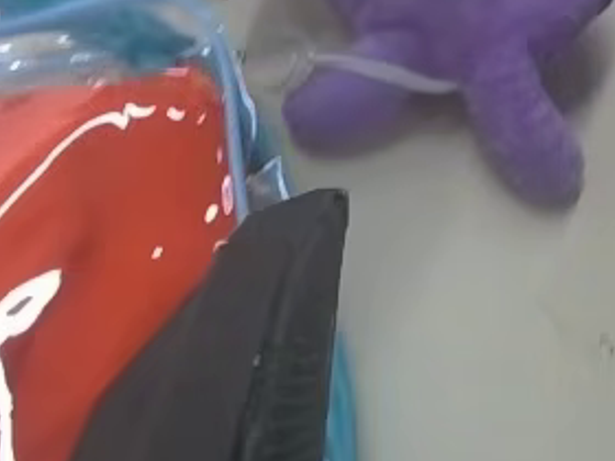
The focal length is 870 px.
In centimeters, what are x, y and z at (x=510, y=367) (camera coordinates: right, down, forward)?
(5.7, 3.9, 24.1)

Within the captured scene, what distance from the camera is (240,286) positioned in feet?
0.252

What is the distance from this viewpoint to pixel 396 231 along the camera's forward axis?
0.845ft

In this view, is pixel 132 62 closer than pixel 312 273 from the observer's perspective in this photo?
No

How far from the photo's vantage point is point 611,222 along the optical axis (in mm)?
258

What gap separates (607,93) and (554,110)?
0.119ft

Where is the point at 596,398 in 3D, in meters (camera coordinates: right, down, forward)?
(0.080, 0.047, 0.236)

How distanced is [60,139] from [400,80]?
99 mm

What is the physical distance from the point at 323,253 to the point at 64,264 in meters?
0.155

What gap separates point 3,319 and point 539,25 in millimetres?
166

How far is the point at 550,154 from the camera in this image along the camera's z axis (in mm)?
253

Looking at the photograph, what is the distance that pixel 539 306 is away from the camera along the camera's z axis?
0.248 meters

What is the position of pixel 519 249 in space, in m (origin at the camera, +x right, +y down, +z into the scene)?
(0.063, 0.006, 0.255)

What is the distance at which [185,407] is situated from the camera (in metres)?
0.066

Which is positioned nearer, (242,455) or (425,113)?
(242,455)

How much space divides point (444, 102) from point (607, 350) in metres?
0.093

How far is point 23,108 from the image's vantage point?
0.254m

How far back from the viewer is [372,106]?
26.6 cm

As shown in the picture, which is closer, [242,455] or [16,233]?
[242,455]

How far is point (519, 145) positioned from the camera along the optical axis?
255mm

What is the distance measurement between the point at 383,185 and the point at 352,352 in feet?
0.172
